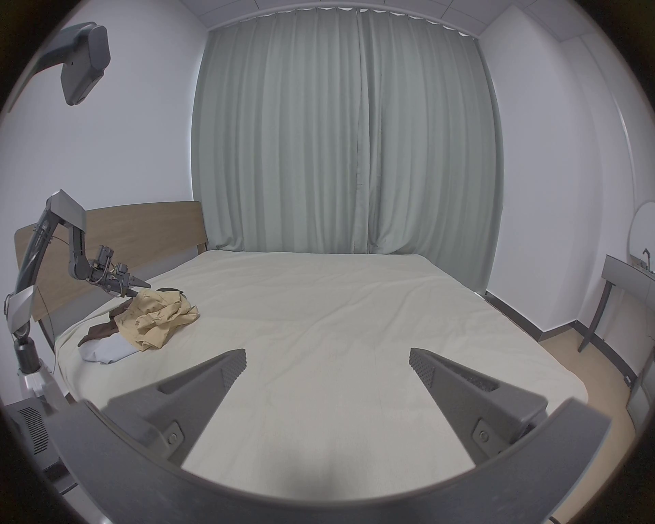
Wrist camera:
* **the point at [228, 193] range from camera:** 1.4 m
* **the point at [448, 183] depth:** 1.2 m
* **the point at [360, 210] → the point at [382, 154] length:** 0.5 m
* **the point at [428, 111] camera depth:** 1.0 m
* **camera depth of the point at [382, 154]:** 1.2 m
